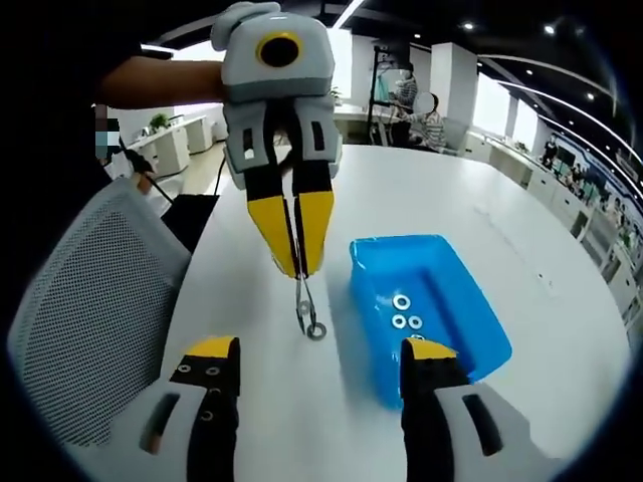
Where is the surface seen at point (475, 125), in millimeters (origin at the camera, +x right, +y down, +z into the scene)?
(3293, -2597, 3143)

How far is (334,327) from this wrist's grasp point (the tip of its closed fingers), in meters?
0.077

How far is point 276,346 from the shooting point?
0.180 meters

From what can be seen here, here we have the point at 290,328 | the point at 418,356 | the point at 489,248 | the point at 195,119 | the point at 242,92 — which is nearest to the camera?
the point at 418,356

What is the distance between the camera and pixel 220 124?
3.414 meters

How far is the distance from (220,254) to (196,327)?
0.115 metres

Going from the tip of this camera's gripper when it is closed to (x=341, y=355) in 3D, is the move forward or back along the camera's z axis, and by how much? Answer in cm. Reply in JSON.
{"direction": "forward", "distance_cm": 5.1}

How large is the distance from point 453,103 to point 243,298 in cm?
453.7

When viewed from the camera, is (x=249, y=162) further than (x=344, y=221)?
No

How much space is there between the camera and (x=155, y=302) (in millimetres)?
197

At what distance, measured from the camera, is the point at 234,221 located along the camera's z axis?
1.093 ft

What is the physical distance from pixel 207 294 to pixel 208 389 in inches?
7.66

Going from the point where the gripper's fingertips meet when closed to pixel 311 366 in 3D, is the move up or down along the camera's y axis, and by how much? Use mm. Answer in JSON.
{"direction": "down", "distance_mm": 47}

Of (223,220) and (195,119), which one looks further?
(195,119)

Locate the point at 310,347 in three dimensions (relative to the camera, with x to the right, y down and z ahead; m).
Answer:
(-0.012, 0.096, 0.182)

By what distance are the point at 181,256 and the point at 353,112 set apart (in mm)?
2204

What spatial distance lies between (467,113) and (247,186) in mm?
4858

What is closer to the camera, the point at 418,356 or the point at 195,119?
the point at 418,356

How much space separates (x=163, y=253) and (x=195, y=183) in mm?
2502

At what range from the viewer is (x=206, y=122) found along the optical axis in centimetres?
304.5

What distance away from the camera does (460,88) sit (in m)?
2.573

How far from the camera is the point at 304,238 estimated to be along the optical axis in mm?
117

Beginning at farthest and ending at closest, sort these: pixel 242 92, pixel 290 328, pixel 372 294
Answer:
pixel 290 328, pixel 372 294, pixel 242 92

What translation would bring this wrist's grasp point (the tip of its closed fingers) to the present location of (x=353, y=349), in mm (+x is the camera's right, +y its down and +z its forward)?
(24, 37, 56)

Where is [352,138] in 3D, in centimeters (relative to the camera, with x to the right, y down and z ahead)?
(38.3, -142.6, 255.4)

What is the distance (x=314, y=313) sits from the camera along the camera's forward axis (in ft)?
0.691

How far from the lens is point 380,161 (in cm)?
59.7
